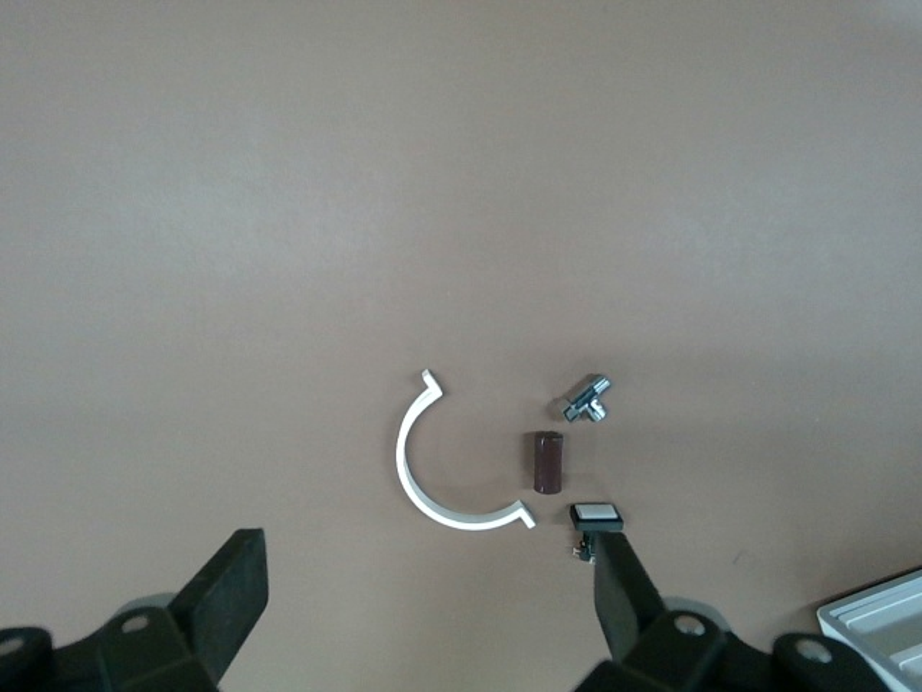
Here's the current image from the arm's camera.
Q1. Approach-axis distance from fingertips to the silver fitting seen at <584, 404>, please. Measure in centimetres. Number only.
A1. 41.3

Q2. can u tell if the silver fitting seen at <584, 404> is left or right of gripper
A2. right

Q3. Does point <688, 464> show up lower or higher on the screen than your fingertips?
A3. higher

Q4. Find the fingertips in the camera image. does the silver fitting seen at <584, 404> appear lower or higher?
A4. higher

